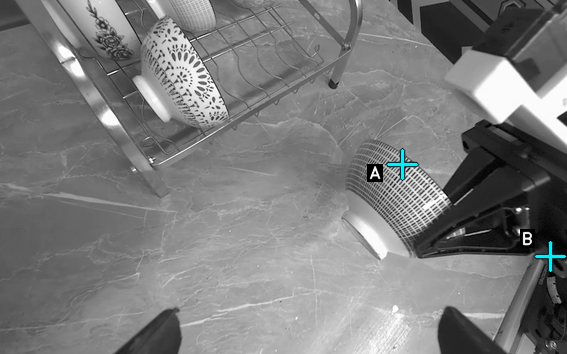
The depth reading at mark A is 18.8 centimetres.
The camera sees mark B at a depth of 15.5 centimetres.
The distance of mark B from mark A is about 10.7 centimetres.
